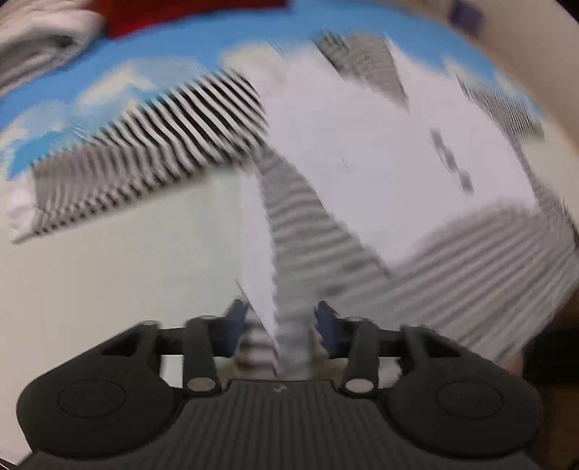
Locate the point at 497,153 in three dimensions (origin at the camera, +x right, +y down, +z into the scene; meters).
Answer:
(0.407, -0.169, 0.373)

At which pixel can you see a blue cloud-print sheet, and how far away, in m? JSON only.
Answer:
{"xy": [152, 50], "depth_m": 0.451}

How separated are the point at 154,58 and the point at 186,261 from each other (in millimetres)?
492

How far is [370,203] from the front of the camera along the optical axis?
0.297 metres

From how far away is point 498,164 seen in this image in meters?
0.361

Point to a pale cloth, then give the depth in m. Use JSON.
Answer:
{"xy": [126, 282], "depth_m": 0.236}

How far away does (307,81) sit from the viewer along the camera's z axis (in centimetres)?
39.1

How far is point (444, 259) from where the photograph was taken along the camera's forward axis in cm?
27.3

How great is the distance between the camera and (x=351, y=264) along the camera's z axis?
0.264 meters

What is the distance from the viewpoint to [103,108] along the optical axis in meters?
0.352

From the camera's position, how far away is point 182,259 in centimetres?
25.4

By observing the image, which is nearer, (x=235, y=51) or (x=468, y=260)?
(x=468, y=260)

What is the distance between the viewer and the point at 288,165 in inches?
12.36

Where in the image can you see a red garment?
(187, 10)

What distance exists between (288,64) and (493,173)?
42.5 cm

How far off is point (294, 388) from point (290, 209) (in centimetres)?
23.7

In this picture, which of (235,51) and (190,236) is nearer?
(190,236)

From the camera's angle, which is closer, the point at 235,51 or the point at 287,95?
the point at 287,95

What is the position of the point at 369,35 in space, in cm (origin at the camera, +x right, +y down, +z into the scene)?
(17.3, -41.8, 40.7)

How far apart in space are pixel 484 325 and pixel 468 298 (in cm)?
4.2
